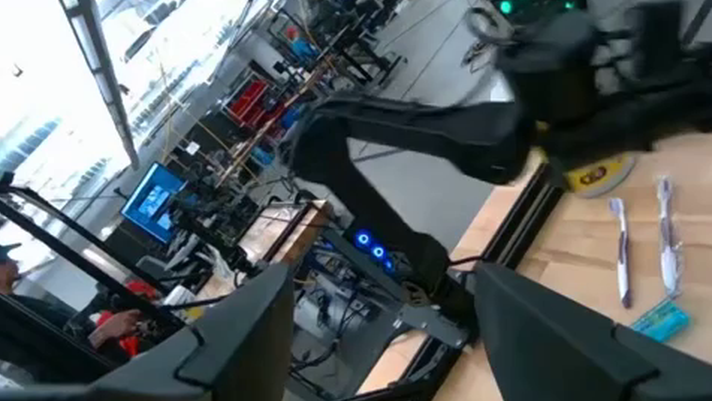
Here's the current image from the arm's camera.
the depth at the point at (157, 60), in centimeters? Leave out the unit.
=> 501.1
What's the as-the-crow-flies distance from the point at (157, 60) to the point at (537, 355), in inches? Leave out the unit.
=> 219.0
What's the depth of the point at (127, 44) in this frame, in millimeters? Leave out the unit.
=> 4853
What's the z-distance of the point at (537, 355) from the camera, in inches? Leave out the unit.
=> 3.2
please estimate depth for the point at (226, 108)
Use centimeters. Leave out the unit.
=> 530.2
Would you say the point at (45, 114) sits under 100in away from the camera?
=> no
